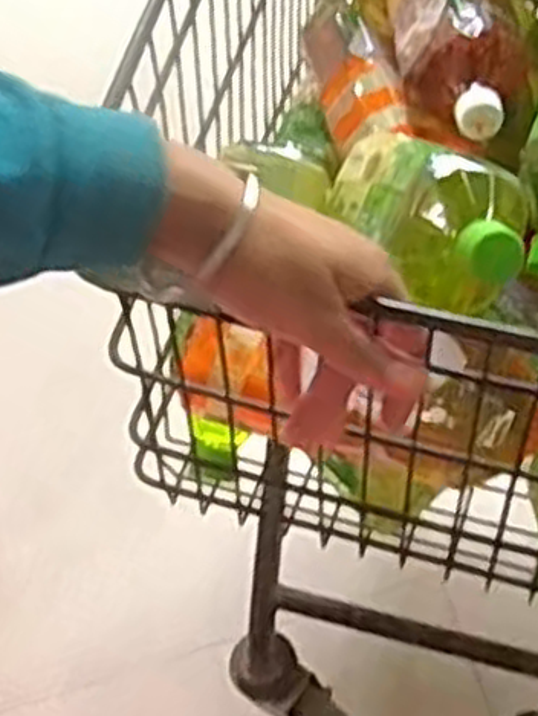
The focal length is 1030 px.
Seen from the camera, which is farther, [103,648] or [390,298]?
[103,648]

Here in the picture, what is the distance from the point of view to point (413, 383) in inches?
18.08

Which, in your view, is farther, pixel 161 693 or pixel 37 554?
pixel 37 554

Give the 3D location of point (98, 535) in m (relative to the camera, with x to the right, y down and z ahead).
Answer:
(-0.195, 0.202, 1.228)

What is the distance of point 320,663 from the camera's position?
1107 millimetres

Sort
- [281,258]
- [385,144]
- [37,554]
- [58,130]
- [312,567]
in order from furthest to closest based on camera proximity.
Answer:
[37,554] > [312,567] > [385,144] > [281,258] > [58,130]

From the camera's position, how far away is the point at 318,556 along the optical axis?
1078 mm

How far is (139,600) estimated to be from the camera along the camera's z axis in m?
1.171

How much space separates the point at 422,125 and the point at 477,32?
0.250 ft

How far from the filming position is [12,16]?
2.279 metres

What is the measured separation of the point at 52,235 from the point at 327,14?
1.597 ft

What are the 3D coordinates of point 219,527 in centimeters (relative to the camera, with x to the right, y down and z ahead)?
(-5.4, 18.6, 117.2)

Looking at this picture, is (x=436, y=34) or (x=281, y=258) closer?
(x=281, y=258)

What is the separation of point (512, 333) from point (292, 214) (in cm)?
10.6

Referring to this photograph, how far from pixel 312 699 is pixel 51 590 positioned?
336mm

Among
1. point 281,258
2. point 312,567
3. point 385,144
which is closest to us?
point 281,258

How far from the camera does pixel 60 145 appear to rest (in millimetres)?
373

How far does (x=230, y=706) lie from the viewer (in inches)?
42.97

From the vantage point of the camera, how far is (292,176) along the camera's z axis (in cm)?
66.1

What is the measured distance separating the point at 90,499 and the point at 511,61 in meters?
0.774

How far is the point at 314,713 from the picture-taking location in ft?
3.452

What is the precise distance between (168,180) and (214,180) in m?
0.020

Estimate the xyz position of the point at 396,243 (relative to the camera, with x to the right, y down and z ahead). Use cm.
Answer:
(7.2, -6.5, 57.0)
